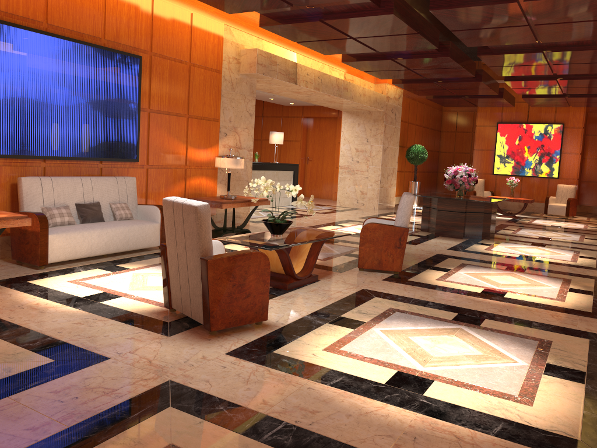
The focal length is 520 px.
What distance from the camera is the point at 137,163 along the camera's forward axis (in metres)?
7.28

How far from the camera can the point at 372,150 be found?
47.6 feet

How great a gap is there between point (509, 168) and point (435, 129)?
358 centimetres

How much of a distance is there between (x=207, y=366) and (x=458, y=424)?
4.92 ft

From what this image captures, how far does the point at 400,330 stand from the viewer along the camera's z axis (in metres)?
4.11

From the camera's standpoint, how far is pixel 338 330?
4.02 m

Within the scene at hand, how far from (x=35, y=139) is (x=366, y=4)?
4434 millimetres

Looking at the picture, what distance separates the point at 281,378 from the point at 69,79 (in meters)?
4.80

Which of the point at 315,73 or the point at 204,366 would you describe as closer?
the point at 204,366

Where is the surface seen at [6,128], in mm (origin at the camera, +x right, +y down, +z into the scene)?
(-3164, -816, 5601)

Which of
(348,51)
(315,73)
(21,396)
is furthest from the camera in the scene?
(315,73)

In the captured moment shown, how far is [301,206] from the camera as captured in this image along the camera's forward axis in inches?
210

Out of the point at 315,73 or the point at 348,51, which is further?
the point at 315,73

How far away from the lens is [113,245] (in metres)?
6.12

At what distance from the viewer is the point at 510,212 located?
52.9 feet

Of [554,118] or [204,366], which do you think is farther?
[554,118]

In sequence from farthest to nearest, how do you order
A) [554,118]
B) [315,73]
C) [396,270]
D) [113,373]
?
1. [554,118]
2. [315,73]
3. [396,270]
4. [113,373]

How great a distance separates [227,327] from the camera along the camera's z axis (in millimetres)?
3782

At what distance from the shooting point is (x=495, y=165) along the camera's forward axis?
1726 centimetres

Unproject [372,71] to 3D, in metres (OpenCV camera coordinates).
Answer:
(1.61, -2.88, 11.27)

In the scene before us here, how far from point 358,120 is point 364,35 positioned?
6607 mm

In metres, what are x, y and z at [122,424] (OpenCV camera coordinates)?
(-0.84, 1.06, 2.47)

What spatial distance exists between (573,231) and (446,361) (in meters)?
9.96
